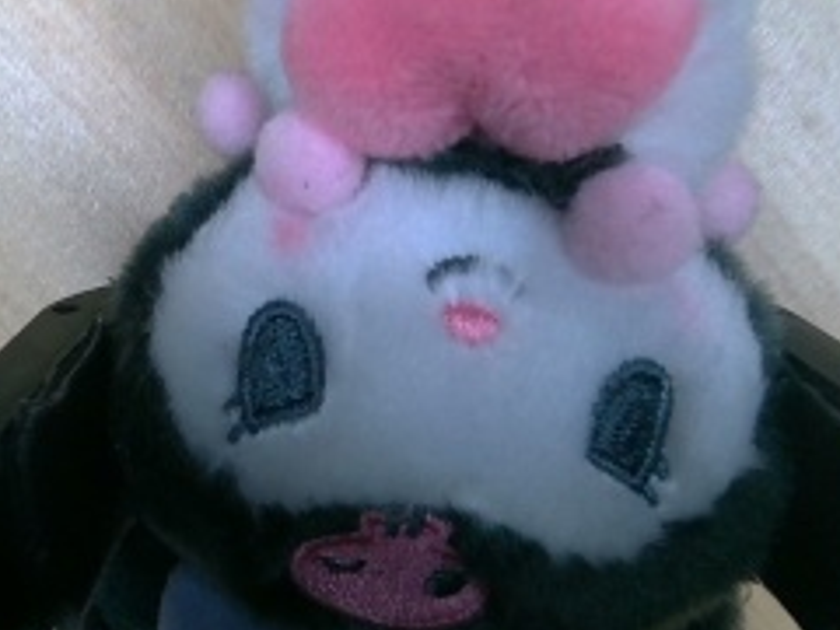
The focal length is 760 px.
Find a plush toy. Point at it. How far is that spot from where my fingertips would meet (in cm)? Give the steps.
Where the fingertips would meet: at (405, 348), depth ≈ 11.2 cm
Plush toy: at (442, 334), depth ≈ 6.1 cm
Forward = object depth - fingertip depth = 6.1 - 11.2 = -5.1 cm
Right of the fingertips ≈ -0.1 cm
Down from the fingertips ≈ -0.4 cm
Straight-line distance = √(forward² + right² + down²) = √((-5.1)² + (-0.1)² + (-0.4)²) = 5.1 cm
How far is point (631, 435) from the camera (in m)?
0.063
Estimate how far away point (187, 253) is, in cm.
6.7
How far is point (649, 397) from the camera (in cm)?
6.2
